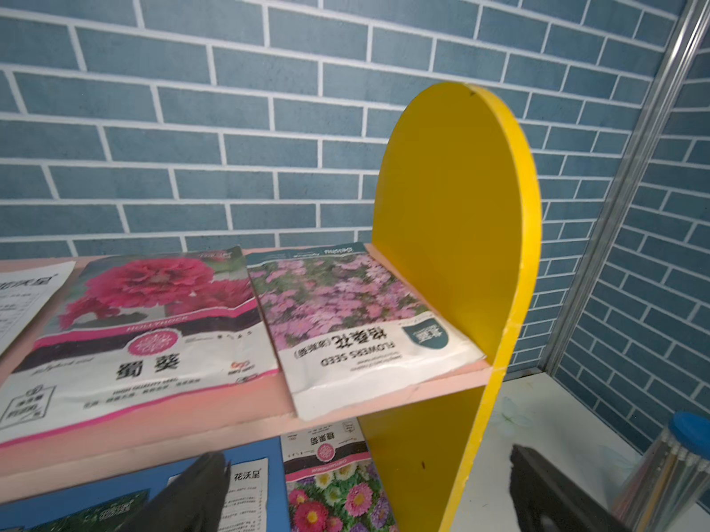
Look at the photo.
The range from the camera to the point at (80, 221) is 39 cm.
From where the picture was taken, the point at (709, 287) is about 50 cm away.
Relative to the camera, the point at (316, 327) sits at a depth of 18 cm.
